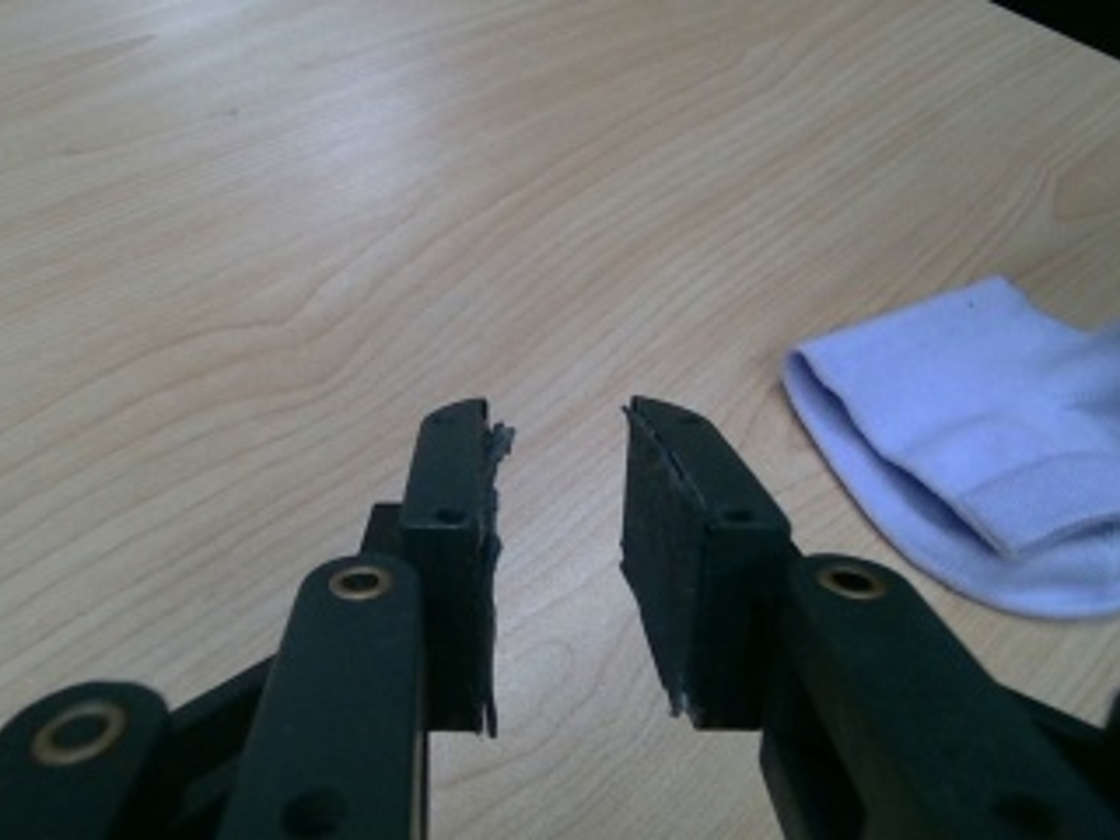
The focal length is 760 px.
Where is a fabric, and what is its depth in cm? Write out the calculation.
Position in the image: (1016, 449)
Opposite edges: (942, 294), (1102, 613)
Apparent size = √((1102 - 942)² + (613 - 294)²) = 357 px
Actual size ≈ 9.2 cm
Depth = focal length · actual size / apparent size = 760 · 9.2 / 357 = 19.6 cm
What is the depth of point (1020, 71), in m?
0.30
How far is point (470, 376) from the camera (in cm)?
20.6
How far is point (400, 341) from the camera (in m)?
0.21
